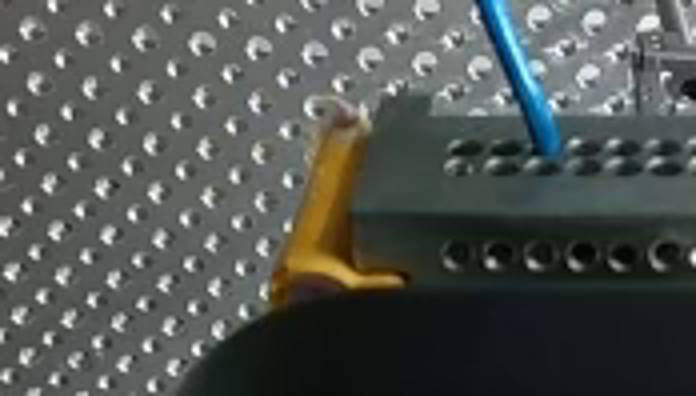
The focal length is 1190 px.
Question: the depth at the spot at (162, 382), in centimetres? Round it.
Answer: Close to 53 centimetres.

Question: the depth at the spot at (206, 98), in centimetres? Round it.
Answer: Close to 47 centimetres.

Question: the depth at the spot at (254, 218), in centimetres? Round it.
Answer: Close to 48 centimetres.

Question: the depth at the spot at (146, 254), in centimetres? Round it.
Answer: Close to 50 centimetres.

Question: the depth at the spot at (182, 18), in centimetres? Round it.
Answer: Close to 45 centimetres.

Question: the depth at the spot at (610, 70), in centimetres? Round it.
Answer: Close to 44 centimetres.

